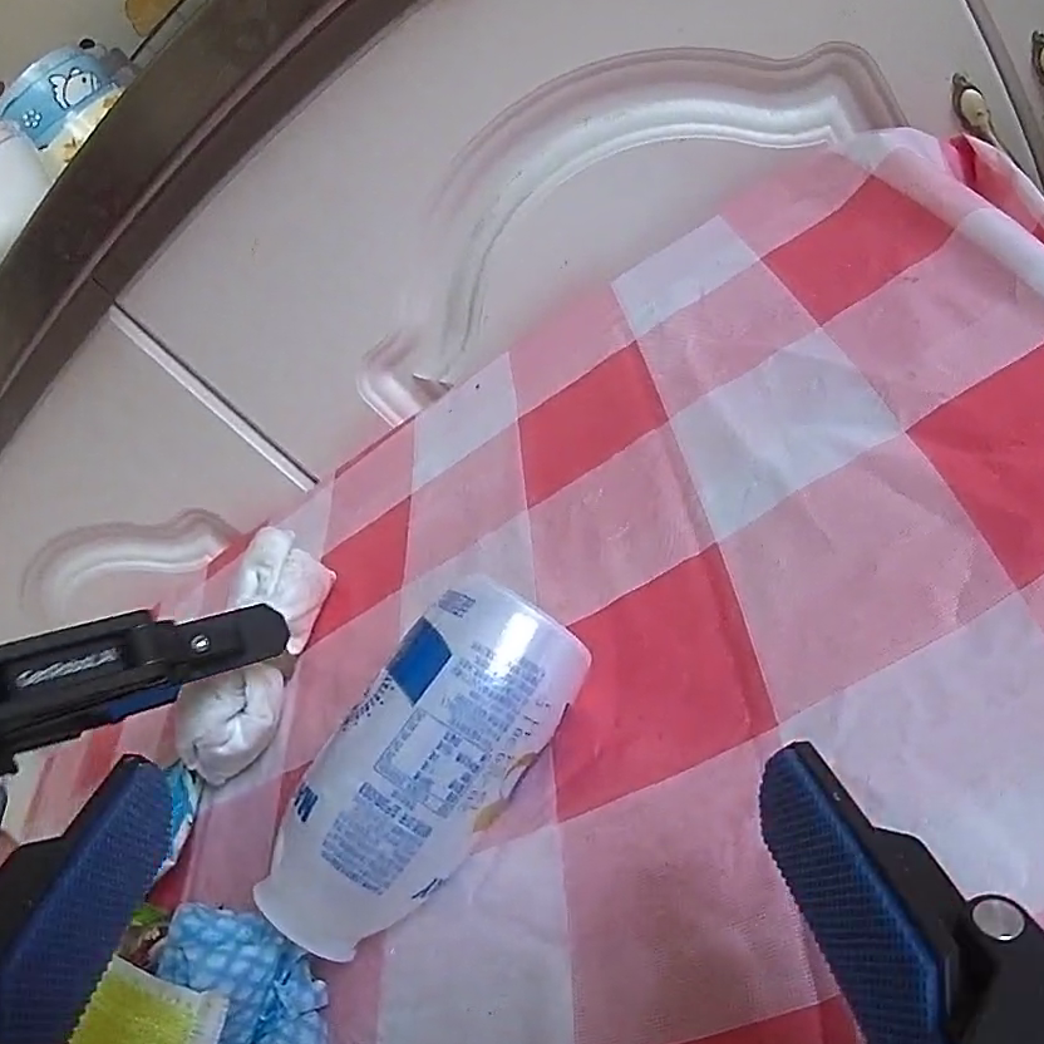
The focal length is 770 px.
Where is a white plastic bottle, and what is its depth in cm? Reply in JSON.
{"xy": [422, 766], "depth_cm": 15.6}
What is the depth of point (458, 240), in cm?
31.7
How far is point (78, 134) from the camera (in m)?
0.435
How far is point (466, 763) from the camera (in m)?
0.158
